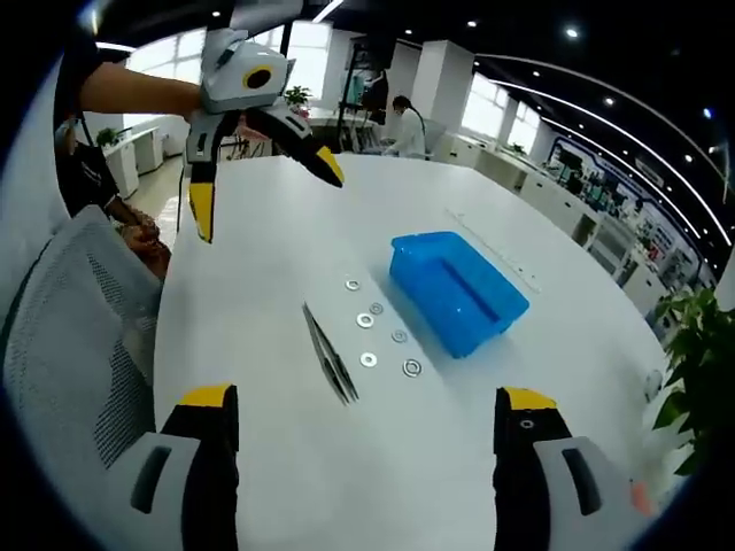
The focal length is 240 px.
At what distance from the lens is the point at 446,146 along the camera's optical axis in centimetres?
325.0

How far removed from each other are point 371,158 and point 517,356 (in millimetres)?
759

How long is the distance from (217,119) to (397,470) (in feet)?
1.118

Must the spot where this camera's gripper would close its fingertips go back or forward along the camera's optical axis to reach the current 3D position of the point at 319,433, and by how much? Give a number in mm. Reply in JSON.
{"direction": "forward", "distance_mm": 44}

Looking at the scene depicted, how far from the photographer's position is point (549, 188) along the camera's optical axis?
1799mm

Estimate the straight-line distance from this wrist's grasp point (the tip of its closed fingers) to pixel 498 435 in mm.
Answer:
72

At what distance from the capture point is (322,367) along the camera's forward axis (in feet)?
0.710

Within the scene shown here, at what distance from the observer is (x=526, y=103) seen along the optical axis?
3670 mm

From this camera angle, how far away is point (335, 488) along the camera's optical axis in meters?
0.136

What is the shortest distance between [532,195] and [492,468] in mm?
2627

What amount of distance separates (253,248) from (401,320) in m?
0.231

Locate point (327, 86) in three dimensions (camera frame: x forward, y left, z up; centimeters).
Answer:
(289.0, 65.2, 305.3)

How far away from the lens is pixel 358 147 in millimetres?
2180

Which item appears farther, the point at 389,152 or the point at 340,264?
the point at 389,152

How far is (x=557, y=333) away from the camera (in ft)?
0.999

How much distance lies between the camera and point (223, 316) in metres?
0.232

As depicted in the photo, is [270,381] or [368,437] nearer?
[368,437]

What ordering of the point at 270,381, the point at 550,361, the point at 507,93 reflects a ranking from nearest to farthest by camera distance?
the point at 270,381, the point at 550,361, the point at 507,93

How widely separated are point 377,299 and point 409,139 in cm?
218.0

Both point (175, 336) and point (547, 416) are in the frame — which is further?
point (175, 336)

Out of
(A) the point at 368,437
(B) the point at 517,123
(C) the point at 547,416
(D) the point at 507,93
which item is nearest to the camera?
(C) the point at 547,416

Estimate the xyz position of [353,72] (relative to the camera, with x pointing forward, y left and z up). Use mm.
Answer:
(1391, 127, 1635)

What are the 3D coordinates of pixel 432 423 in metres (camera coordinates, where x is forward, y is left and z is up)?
(0.191, -0.058, -0.131)

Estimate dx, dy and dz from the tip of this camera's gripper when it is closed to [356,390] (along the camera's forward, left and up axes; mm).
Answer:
(80, 16, -39)

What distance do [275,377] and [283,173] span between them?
1.723 ft

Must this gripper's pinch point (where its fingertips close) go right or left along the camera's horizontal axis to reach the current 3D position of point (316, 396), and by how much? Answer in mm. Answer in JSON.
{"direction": "left", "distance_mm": 51}

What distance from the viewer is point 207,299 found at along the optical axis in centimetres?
24.3
